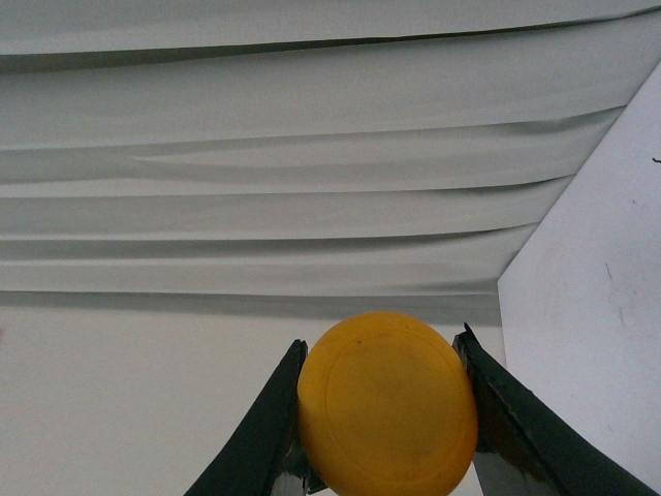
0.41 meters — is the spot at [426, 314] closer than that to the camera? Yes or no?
No
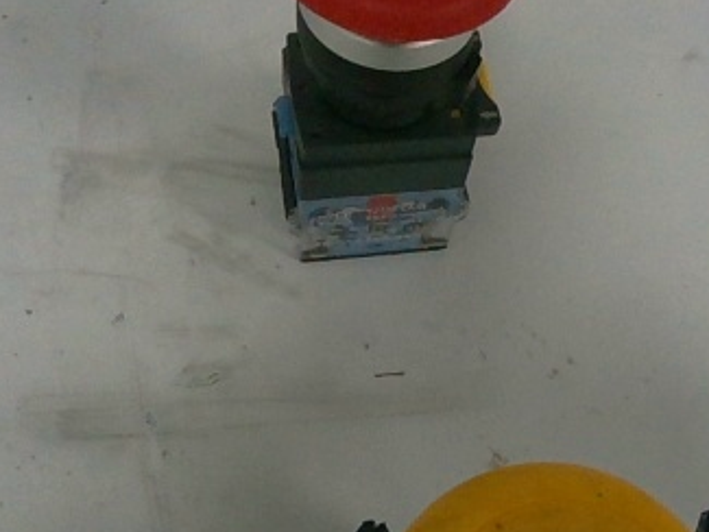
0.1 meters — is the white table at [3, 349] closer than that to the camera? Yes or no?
No
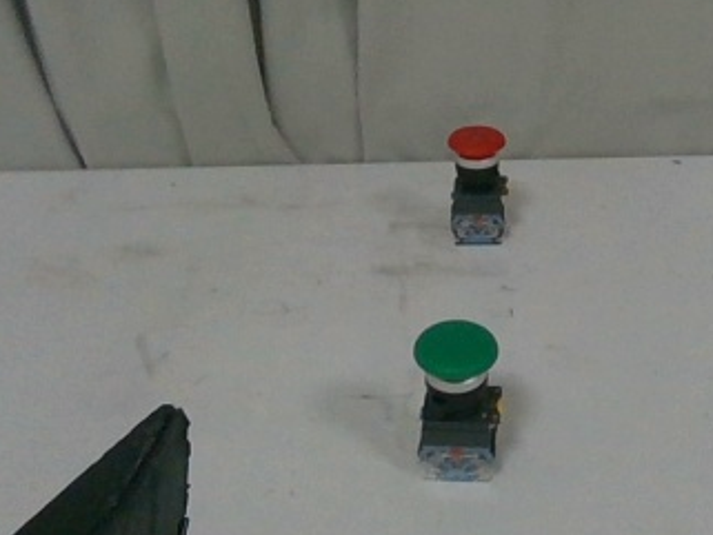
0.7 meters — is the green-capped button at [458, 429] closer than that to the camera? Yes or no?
Yes
